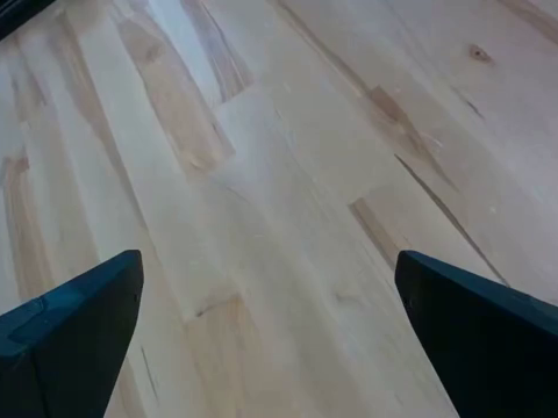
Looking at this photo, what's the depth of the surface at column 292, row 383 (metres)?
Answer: 0.220 m
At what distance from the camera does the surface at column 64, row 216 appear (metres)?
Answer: 0.308 m
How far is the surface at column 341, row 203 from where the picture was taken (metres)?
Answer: 0.251 m
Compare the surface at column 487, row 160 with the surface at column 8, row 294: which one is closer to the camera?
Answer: The surface at column 487, row 160
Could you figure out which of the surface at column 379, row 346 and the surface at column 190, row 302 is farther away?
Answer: The surface at column 190, row 302
